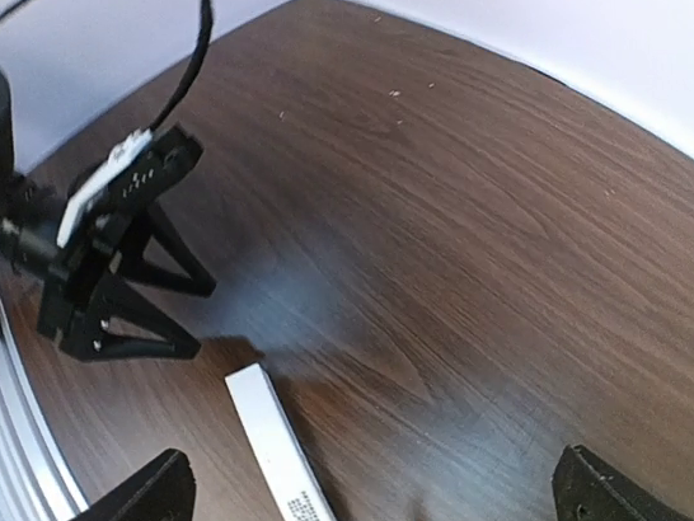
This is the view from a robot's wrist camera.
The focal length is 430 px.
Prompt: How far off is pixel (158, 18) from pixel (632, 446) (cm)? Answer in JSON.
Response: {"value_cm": 81.9}

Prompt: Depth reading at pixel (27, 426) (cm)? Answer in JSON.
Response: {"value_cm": 32.0}

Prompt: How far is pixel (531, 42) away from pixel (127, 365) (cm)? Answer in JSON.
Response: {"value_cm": 63.1}

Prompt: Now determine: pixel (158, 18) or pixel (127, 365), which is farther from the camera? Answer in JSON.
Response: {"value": "pixel (158, 18)"}

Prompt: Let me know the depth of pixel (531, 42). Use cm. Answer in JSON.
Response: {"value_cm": 51.5}

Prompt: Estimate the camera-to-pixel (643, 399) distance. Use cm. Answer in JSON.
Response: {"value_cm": 27.4}

